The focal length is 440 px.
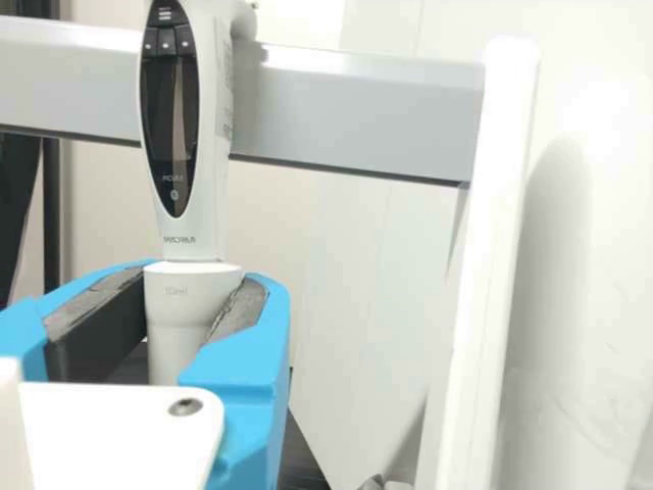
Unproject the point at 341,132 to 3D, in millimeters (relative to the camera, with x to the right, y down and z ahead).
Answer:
(5, -48, 188)

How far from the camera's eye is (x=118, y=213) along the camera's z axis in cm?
103.3

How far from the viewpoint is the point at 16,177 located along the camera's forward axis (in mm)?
1006

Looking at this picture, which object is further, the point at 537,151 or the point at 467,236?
the point at 537,151

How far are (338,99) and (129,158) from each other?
3.116ft

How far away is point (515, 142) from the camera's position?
177mm

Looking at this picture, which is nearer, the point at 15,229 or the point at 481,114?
the point at 481,114

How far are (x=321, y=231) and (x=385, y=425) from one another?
0.684 feet

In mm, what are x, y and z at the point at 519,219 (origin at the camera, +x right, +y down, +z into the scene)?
(74, -10, 176)

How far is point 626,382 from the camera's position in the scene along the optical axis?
179 millimetres

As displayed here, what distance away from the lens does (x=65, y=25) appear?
0.662 ft

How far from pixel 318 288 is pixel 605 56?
326 mm

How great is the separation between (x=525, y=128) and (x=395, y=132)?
0.051 metres

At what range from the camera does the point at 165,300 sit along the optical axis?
11.8 cm

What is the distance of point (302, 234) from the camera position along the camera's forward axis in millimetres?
978

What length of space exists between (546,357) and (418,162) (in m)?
0.113

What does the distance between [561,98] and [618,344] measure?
11.3cm

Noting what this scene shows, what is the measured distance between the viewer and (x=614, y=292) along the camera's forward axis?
0.185 meters

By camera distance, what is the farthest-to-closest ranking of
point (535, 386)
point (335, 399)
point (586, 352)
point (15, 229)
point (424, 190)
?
point (15, 229)
point (335, 399)
point (424, 190)
point (535, 386)
point (586, 352)

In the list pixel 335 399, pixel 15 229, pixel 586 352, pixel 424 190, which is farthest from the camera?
pixel 15 229

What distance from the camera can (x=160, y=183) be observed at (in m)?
0.121

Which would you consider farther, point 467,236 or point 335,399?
point 335,399

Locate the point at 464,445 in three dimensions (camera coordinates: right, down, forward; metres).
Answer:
(0.051, 0.077, 0.171)
